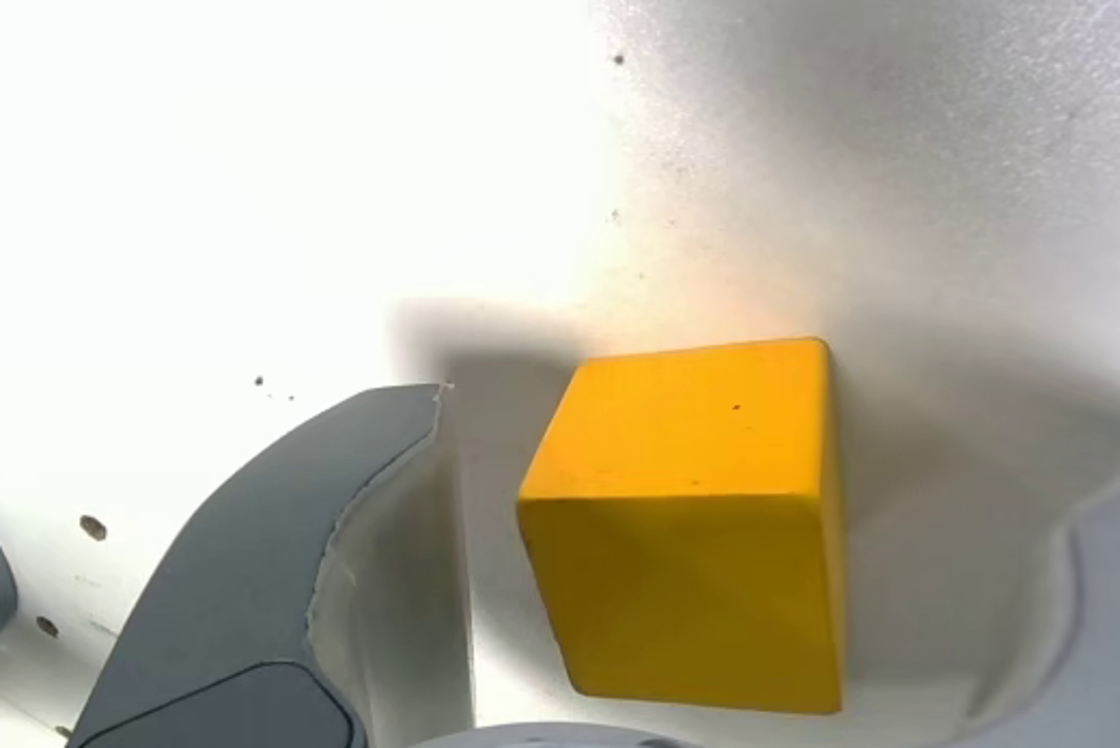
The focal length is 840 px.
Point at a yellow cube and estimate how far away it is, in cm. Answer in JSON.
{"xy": [677, 503], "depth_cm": 10.7}
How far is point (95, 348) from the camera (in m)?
0.191
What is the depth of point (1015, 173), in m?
0.108
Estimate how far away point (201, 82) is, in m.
0.143
